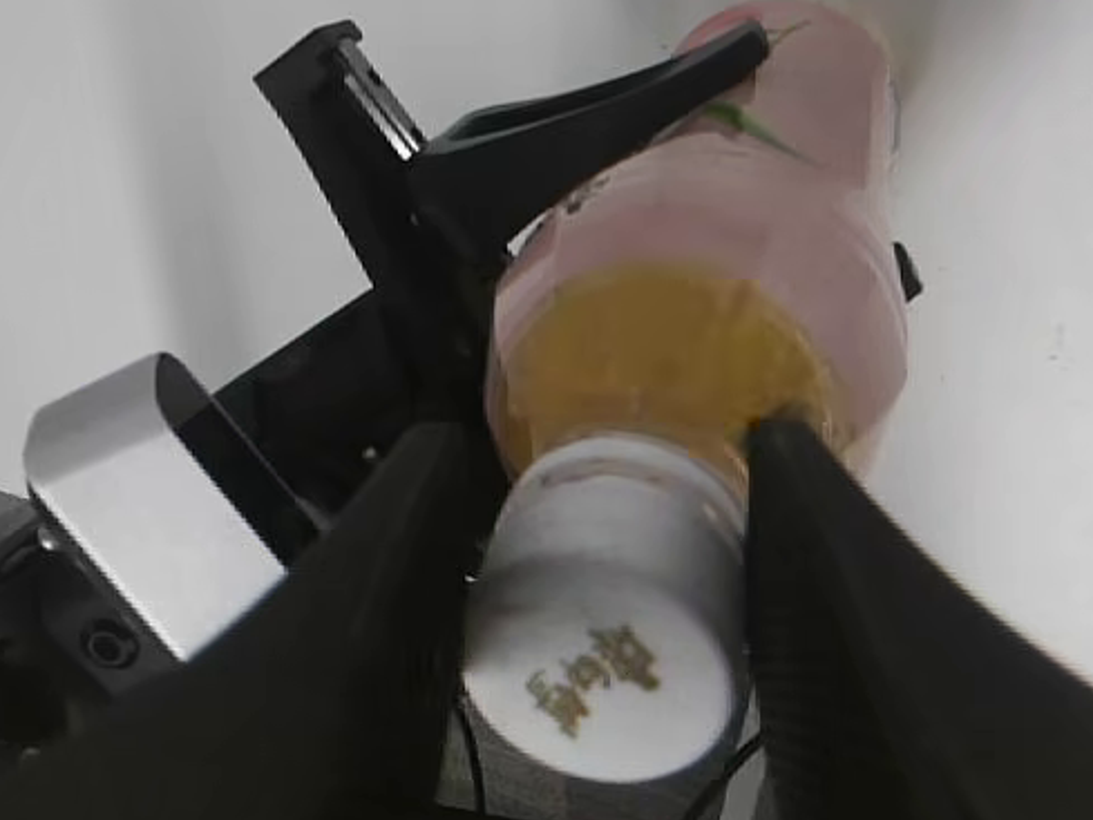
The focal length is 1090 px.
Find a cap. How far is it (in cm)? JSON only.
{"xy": [604, 662], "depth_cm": 10.6}
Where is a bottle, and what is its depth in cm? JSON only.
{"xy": [620, 570], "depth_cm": 10.3}
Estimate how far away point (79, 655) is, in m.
0.225
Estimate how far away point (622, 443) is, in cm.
11.7
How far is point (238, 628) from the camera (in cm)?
8.0
